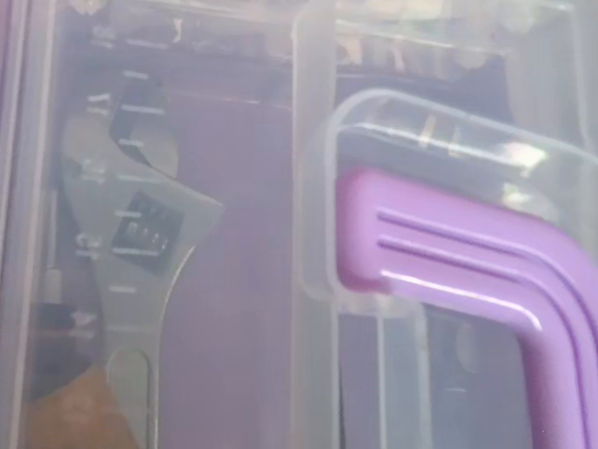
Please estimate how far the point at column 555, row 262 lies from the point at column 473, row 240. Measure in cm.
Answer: About 1.4 cm
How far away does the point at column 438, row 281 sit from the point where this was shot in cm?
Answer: About 10.6 cm
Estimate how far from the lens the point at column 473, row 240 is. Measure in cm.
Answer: About 10.8 cm
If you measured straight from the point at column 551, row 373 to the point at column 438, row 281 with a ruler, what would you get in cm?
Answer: About 2.3 cm
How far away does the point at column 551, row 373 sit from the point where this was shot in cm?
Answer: About 10.9 cm
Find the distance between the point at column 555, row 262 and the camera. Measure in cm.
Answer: About 11.0 cm
